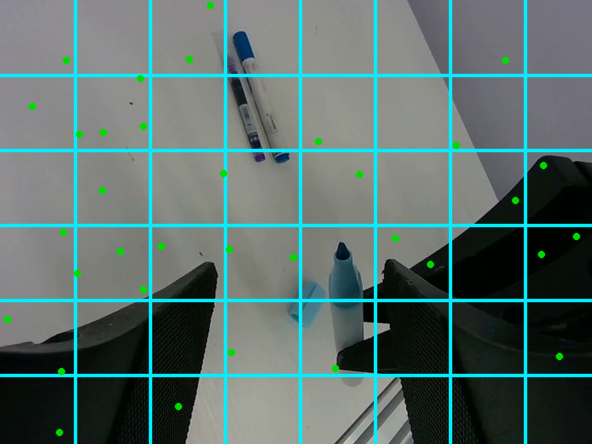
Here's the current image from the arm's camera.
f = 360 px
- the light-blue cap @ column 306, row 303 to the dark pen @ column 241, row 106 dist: 20.0 cm
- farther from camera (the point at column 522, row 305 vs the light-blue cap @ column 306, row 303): the light-blue cap @ column 306, row 303
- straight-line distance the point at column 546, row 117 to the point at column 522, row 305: 63.3 cm
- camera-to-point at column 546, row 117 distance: 61.9 cm
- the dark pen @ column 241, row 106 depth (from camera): 35.7 cm
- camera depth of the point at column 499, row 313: 13.6 cm
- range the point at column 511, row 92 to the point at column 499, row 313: 64.7 cm
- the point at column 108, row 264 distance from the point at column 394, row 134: 40.3 cm
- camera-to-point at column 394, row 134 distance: 51.3 cm
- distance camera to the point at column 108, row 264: 25.7 cm
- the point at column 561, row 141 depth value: 61.4 cm
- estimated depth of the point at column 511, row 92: 64.2 cm
